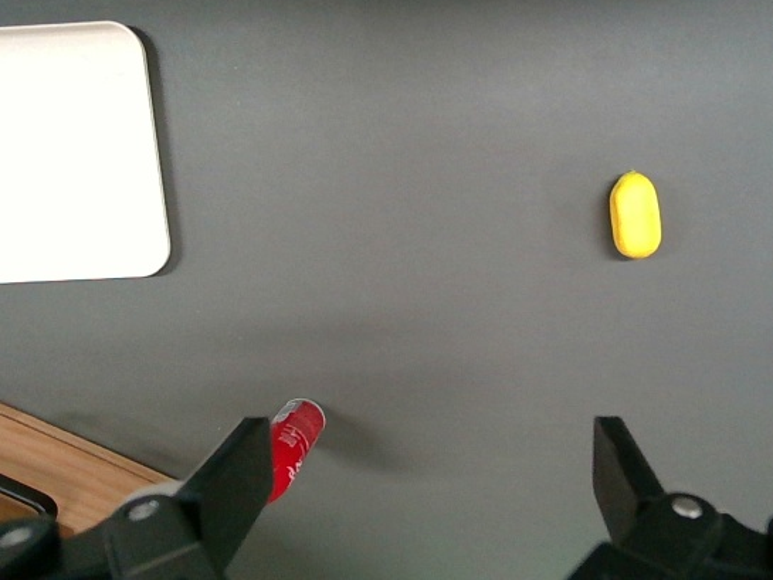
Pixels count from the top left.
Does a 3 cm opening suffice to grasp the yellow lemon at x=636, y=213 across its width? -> Nope
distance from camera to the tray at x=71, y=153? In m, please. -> Approx. 0.576 m
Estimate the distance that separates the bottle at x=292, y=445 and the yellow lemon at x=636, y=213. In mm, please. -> Approx. 406 mm
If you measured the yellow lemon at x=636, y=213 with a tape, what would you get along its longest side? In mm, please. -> Approx. 87 mm
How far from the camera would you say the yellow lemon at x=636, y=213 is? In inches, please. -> Approx. 20.7 in
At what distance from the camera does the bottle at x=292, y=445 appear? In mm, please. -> Approx. 539 mm
